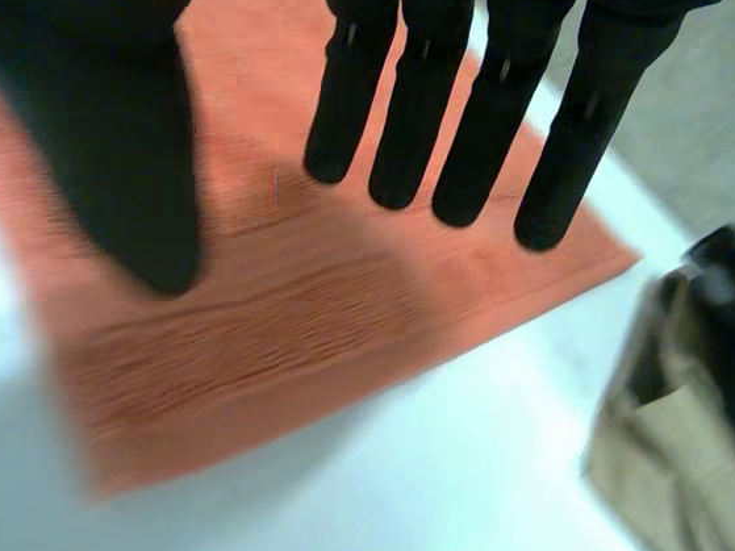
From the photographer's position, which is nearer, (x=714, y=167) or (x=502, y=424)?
(x=502, y=424)

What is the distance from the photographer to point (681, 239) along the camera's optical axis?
0.552 meters

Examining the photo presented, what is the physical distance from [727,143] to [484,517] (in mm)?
518

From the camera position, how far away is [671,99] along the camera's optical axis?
1.773ft

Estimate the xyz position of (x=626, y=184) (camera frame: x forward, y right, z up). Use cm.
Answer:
(55.5, 27.7, 9.7)

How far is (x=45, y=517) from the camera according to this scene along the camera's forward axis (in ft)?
0.416

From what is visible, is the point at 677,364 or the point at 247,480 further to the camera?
the point at 677,364

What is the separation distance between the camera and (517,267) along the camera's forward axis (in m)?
0.289

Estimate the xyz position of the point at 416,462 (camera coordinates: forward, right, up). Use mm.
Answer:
(184, 17, -66)

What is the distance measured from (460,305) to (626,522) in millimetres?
112

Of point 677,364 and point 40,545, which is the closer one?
point 40,545

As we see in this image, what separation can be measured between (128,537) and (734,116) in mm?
615

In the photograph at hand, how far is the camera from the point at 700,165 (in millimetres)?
543

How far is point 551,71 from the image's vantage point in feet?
1.966

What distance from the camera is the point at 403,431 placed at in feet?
0.621

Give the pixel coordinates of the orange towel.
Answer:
[285,307]

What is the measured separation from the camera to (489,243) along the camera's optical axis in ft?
0.945

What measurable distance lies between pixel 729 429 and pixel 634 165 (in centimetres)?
41.9
